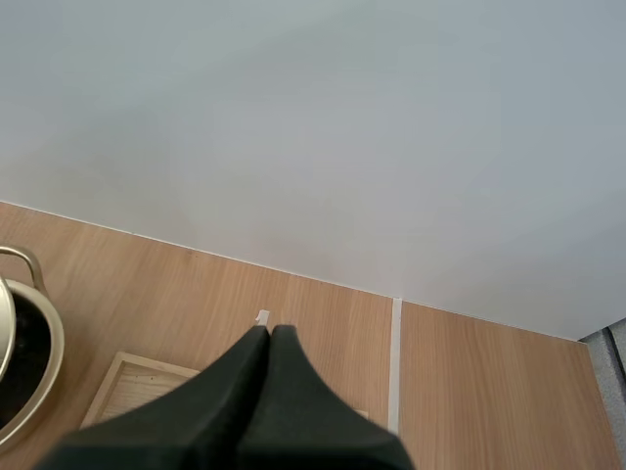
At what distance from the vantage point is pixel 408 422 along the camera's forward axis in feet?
1.345

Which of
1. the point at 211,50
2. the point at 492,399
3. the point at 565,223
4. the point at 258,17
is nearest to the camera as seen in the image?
the point at 258,17

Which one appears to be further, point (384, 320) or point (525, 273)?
point (384, 320)

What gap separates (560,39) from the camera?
22.6cm

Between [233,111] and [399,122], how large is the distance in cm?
13.2

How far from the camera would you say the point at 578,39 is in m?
0.225

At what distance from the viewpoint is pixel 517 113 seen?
0.879ft

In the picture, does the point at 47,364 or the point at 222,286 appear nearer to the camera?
the point at 47,364

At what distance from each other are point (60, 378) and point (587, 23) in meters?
0.512

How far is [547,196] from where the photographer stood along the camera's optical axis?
1.063 ft

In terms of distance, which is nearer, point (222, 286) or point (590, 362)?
point (222, 286)

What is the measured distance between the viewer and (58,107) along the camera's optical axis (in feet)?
1.085

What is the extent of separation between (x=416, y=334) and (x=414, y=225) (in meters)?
0.163

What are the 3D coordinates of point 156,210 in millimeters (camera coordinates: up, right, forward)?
(33, -182, 431)

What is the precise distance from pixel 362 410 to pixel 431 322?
0.488 ft

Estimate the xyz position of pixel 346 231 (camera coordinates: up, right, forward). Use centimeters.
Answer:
(0.8, 3.3, 40.6)

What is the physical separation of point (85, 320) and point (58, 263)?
84 millimetres

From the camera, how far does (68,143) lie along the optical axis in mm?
367

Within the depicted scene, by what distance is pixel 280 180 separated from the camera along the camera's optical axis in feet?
1.181

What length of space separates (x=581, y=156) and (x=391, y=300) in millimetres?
273

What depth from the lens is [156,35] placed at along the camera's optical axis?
264mm

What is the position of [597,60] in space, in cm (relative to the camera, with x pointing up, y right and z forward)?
(11.1, 17.4, 23.3)

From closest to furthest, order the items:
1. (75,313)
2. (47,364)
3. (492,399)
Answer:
(47,364)
(75,313)
(492,399)
